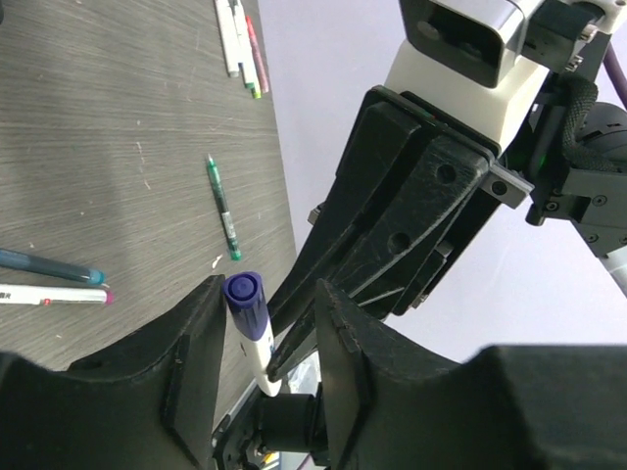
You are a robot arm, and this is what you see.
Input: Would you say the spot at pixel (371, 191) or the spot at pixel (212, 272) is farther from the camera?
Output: spot at pixel (212, 272)
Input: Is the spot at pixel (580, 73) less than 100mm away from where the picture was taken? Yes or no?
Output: no
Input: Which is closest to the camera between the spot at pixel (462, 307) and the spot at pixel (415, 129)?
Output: spot at pixel (415, 129)
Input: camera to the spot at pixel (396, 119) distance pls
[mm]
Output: 171
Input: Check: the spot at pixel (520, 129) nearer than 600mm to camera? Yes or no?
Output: yes
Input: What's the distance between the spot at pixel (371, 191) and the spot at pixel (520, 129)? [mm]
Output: 120
